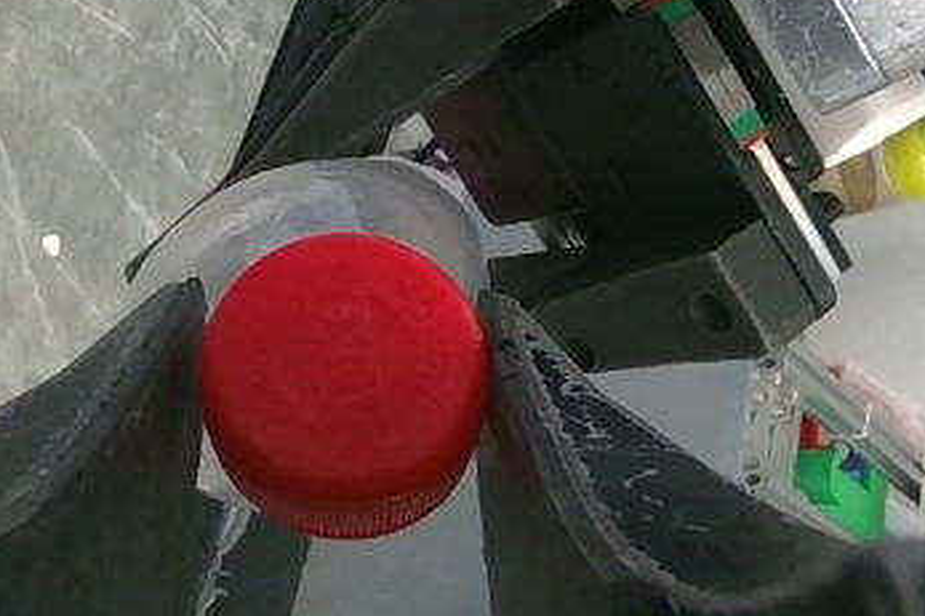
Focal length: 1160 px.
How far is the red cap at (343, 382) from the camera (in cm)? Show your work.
Actual span ≈ 3.3 cm
Endpoints: (343, 236), (343, 537)
Span in pixels = 537 − 236 = 301 px
Distance from the camera = focal length × actual span / span in pixels = 1160 × 3.3 / 301 = 12.7 cm
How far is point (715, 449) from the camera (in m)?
0.885
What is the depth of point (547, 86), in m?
0.219
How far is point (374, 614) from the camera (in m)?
0.624
